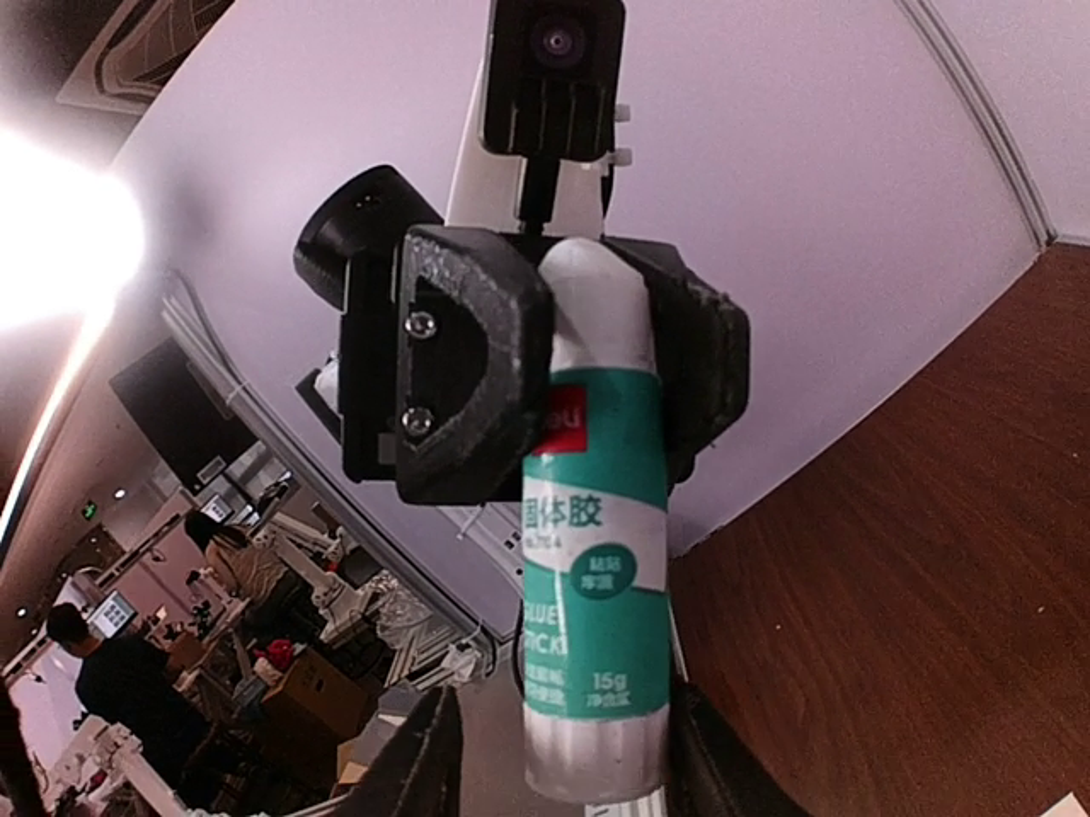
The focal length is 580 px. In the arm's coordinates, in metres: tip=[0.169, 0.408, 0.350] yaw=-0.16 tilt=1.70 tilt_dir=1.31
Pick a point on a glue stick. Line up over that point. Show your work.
Glue stick: at (588, 579)
Spot straight below the gripper: below the picture
Gap right in the picture: about 0.023 m
Gap up in the picture: about -0.006 m (measured in the arm's xy plane; from this camera angle, the point appears above the landing spot)
Picture right, in the arm's axes = (cos(yaw), sin(yaw)) = (cos(-0.16), sin(-0.16)) = (0.987, -0.159)
Picture up, in the arm's axes = (-sin(yaw), cos(yaw)) = (0.159, 0.987)
Move = gap right * picture right + gap up * picture up = 0.023 * (0.987, -0.159) + (-0.006) * (0.159, 0.987) = (0.022, -0.010) m
New position = tip + move = (0.169, 0.408) + (0.022, -0.010) = (0.191, 0.398) m
Length of the move = sqrt(0.022^2 + (-0.010)^2) = 0.024 m
Lined up already (within 0.02 m)? 0.024 >= 0.02, so no
